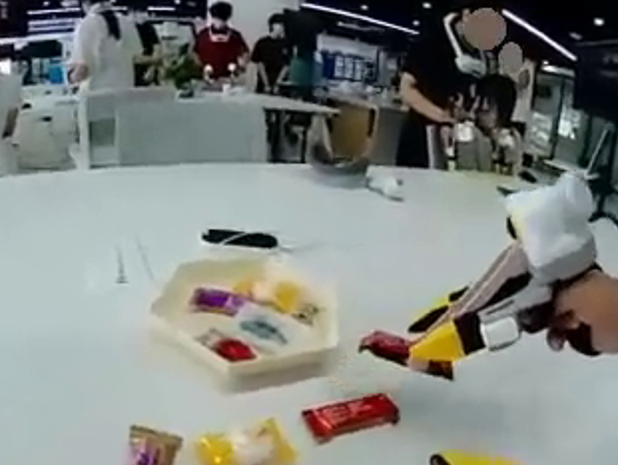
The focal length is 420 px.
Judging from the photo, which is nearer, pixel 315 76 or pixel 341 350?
pixel 341 350

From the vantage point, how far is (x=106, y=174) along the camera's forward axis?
3.102 ft

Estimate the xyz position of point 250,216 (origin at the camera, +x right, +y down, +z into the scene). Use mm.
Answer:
(-110, -30, 791)

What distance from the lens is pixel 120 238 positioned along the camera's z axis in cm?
62.3

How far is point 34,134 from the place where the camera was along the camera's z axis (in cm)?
209.2

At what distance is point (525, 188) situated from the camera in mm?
1626

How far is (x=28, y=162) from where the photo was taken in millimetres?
2037

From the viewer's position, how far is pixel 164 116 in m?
1.101

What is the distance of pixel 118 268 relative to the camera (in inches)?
21.02

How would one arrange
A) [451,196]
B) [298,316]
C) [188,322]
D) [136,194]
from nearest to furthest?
[188,322] < [298,316] < [136,194] < [451,196]

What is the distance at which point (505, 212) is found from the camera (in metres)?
1.174

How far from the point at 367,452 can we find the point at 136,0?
262.96 inches

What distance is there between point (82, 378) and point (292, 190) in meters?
0.724

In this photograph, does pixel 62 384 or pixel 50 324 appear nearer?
pixel 62 384

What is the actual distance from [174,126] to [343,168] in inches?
18.98

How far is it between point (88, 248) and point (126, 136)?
58.1cm

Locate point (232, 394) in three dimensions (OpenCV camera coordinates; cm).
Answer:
(-6.6, 14.8, 36.2)

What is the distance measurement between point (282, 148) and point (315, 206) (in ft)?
11.655

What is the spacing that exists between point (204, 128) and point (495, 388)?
1.013 meters

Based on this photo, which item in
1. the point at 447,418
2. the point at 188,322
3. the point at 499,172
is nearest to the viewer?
the point at 447,418

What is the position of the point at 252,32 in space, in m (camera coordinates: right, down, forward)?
(-0.632, -2.754, 5.350)

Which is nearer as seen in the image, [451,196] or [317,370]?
[317,370]

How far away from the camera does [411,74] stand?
66.00 inches
